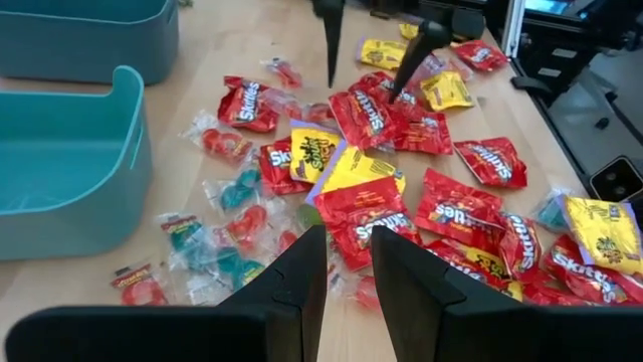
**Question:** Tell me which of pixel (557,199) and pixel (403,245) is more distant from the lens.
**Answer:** pixel (557,199)

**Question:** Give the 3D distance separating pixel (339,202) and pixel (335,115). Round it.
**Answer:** about 0.11 m

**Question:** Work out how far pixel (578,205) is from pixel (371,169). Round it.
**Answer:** about 0.20 m

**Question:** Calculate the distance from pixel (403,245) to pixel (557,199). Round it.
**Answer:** about 0.32 m

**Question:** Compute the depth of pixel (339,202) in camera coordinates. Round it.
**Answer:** about 0.28 m

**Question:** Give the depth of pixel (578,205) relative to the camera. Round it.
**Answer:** about 0.31 m

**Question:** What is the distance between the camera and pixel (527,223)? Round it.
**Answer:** about 0.29 m

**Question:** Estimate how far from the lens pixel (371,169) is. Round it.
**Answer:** about 0.31 m

